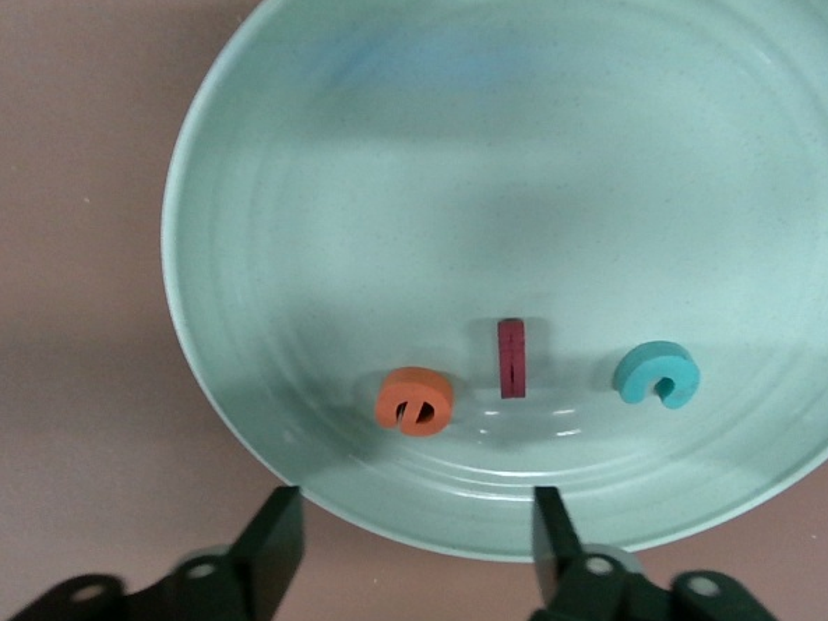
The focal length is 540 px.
In the end effector frame, the vertical misalignment between the approach axis and the green plate at (559, 131) is 0.108m up.
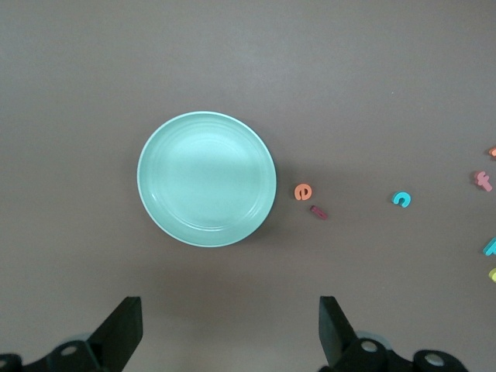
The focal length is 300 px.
In the end effector frame, the vertical misalignment between the approach axis and the green plate at (207, 178) is 0.053m up.
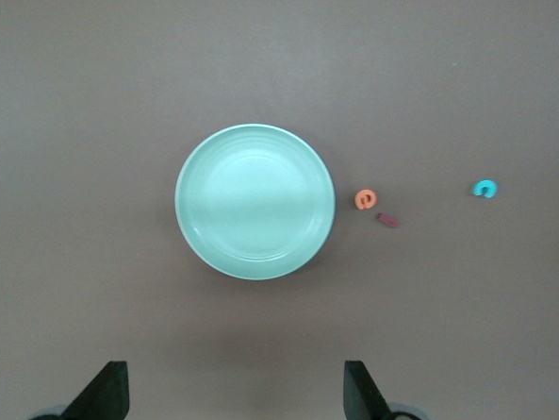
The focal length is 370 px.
In the end effector frame, the vertical misalignment between the approach axis and the green plate at (255, 202) is 0.071m up.
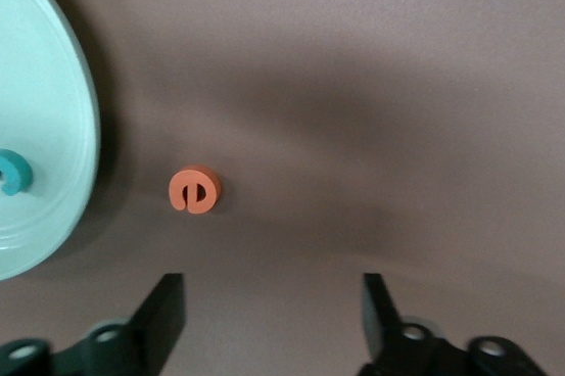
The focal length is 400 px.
In the end effector frame, the vertical misalignment between the approach axis and the round pale-green plate at (28, 94) is 0.082m up.
